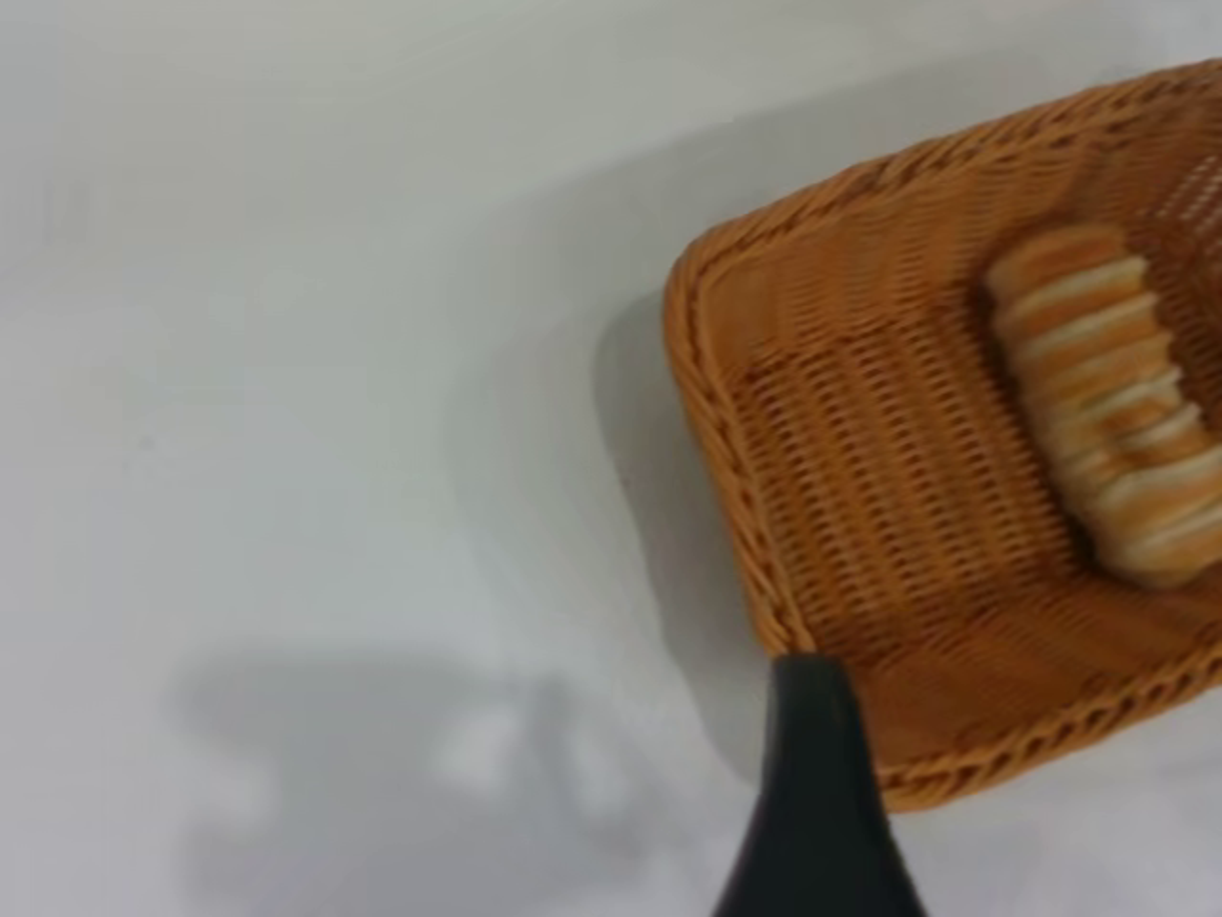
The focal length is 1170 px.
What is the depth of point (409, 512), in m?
0.42
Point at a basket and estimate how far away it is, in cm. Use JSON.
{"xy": [841, 495], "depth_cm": 42.6}
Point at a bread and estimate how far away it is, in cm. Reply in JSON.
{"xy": [1117, 428], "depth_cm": 40.8}
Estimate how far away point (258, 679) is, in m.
0.40
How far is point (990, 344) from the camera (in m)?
0.45
